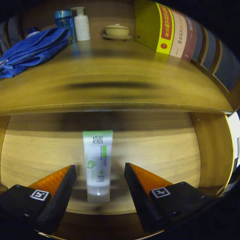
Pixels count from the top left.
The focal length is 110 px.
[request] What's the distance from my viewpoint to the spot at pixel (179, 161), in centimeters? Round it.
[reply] Approximately 18 centimeters
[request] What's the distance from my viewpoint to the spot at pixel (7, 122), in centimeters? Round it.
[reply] Approximately 17 centimeters
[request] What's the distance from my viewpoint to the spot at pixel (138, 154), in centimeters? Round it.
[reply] Approximately 18 centimeters
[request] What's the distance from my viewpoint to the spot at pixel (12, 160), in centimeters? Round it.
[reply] Approximately 12 centimeters
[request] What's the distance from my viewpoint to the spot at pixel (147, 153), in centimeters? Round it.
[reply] Approximately 18 centimeters
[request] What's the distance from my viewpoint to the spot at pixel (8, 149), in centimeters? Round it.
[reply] Approximately 13 centimeters
